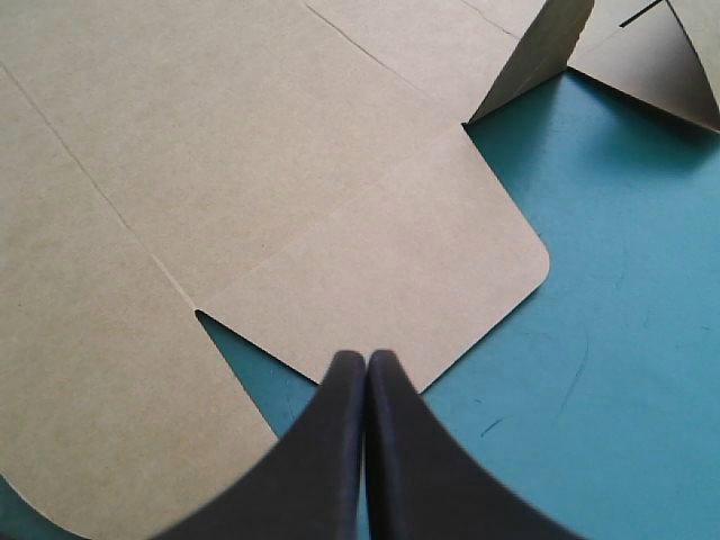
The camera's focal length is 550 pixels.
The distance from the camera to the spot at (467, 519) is 6 cm.
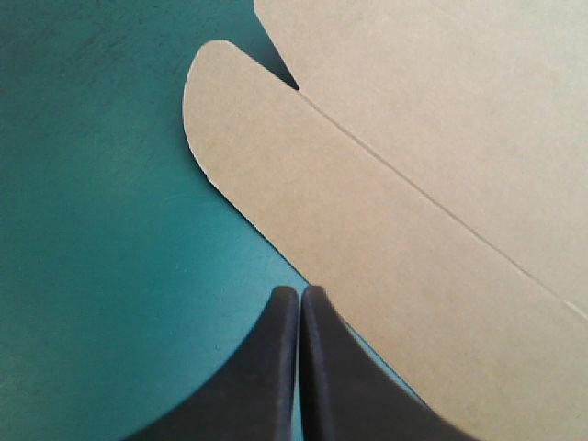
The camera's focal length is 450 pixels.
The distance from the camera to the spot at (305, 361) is 9 cm.
